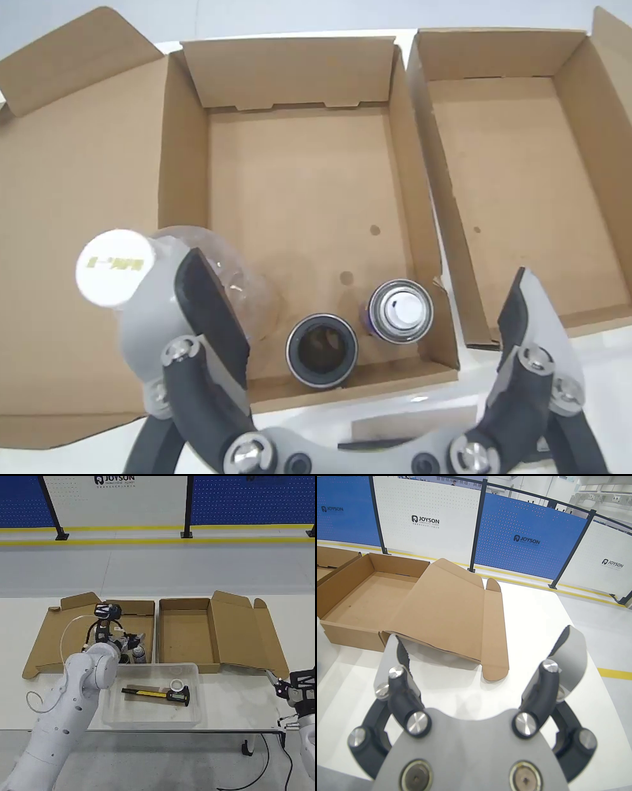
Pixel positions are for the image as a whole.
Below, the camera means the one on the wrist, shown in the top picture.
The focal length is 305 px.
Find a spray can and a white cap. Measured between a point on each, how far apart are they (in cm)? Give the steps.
Spray can: pixel (399, 309), depth ≈ 18.4 cm
White cap: pixel (116, 275), depth ≈ 10.8 cm
Gap in the image plane ≈ 11.7 cm
Depth gap = 18.4 - 10.8 = 7.6 cm
Distance = √(gap in the image plane² + depth gap²) = √(11.7² + 7.6²) = 14.0 cm
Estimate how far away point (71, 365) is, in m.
0.221
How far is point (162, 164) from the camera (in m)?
0.246
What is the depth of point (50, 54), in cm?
25.8
